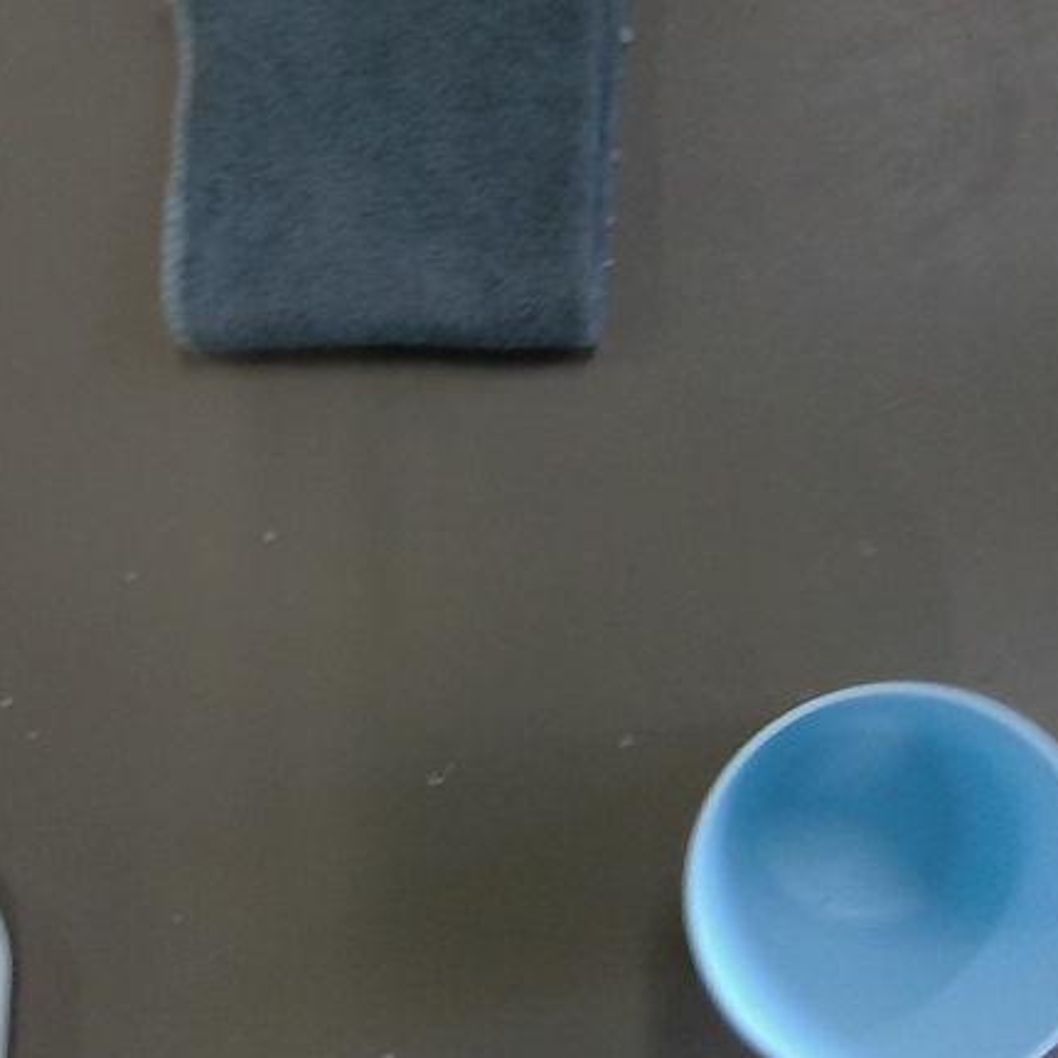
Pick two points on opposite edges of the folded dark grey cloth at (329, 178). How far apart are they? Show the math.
True size ≈ 12.5 cm
Edges: (171, 178), (611, 178)
Size in the image = 611 − 171 = 440 px
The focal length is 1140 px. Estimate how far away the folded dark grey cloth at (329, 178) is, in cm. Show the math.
Depth = focal length × true size / size in the image = 1140 × 12.5 / 440 = 32.4 cm
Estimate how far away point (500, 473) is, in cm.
31.4
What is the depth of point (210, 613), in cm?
32.9
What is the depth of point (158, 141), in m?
0.34
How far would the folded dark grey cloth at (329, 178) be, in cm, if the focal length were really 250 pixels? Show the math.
Depth = focal length × true size / size in the image = 250 × 12.5 / 440 = 7.1 cm
